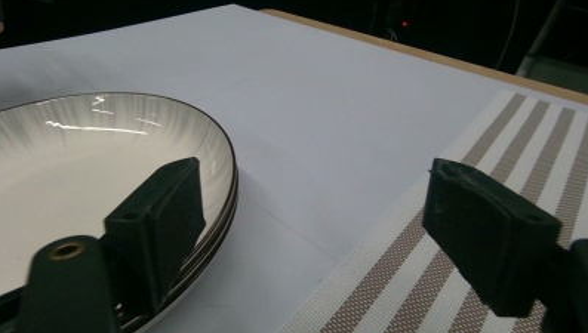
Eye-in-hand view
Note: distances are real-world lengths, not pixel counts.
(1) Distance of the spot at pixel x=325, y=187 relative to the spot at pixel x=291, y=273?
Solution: 7.4 centimetres
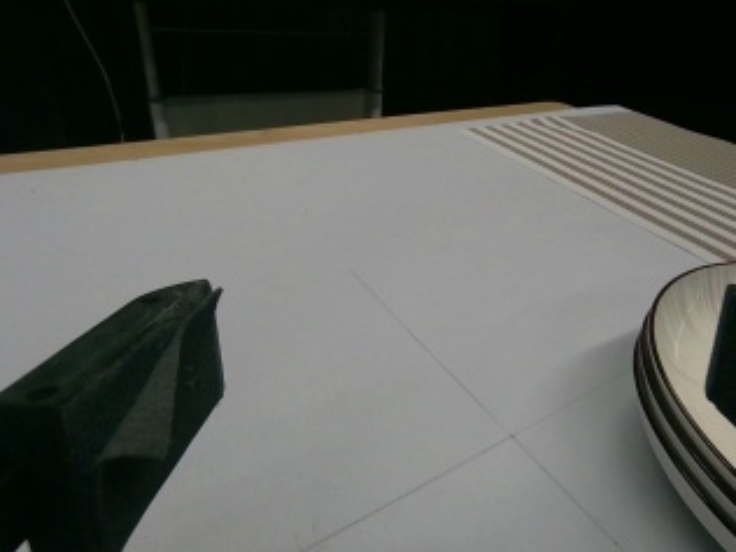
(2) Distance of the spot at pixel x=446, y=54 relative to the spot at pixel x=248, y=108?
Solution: 70.0 centimetres
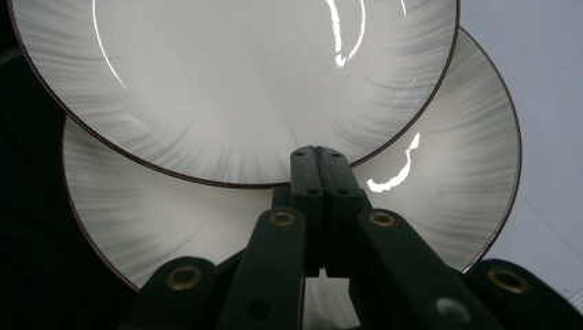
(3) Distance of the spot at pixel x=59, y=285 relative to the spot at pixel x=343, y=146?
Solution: 20.4 centimetres
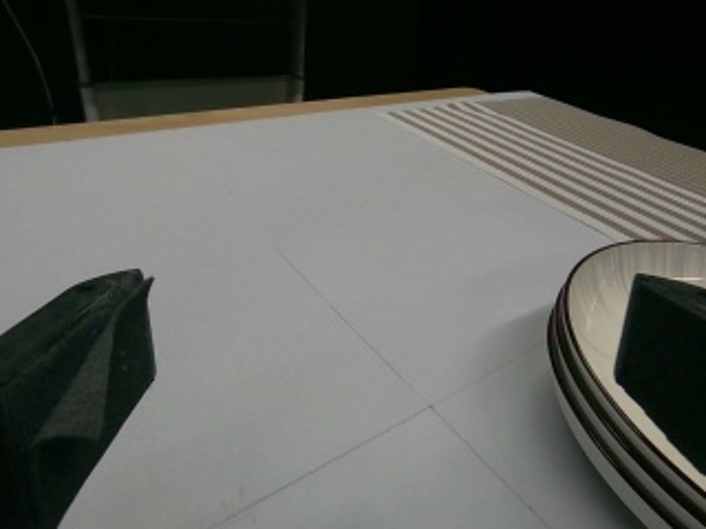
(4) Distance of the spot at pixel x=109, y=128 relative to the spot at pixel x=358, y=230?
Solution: 26.2 centimetres
